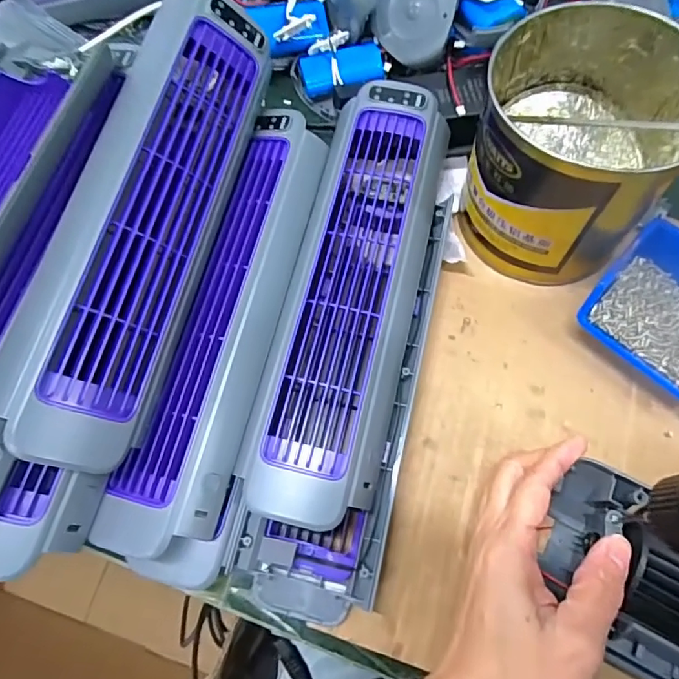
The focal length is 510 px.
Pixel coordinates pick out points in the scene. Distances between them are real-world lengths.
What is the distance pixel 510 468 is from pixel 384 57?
0.34 metres

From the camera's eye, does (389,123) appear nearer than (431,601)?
No

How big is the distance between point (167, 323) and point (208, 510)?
109 millimetres

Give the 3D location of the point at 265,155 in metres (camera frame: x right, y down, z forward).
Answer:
(-0.052, -0.130, 0.352)

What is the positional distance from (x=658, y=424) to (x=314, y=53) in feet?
1.24

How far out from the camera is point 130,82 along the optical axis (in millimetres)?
306

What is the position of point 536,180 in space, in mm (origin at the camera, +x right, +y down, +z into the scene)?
(117, -95, 295)

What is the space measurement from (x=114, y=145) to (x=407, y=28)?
0.25 metres

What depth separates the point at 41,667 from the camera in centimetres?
76.1

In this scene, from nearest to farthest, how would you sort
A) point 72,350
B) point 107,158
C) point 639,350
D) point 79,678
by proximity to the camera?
point 72,350 < point 107,158 < point 639,350 < point 79,678

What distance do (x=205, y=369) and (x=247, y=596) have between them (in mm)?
140

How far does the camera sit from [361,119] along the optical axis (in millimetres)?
350

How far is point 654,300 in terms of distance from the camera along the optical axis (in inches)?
13.35

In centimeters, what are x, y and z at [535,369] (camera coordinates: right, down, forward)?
(13.3, 2.0, 34.3)

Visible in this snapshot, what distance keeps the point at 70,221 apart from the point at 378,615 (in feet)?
0.94

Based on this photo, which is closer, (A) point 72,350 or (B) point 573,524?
(A) point 72,350

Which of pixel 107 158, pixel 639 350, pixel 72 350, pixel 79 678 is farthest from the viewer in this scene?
pixel 79 678

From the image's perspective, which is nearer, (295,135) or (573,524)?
(573,524)

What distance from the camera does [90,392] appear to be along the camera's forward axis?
26.6cm

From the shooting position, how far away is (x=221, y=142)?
1.051 ft

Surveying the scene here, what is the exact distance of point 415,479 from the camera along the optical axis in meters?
0.33

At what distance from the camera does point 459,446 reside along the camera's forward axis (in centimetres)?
33.5

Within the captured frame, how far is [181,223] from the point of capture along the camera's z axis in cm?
30.3
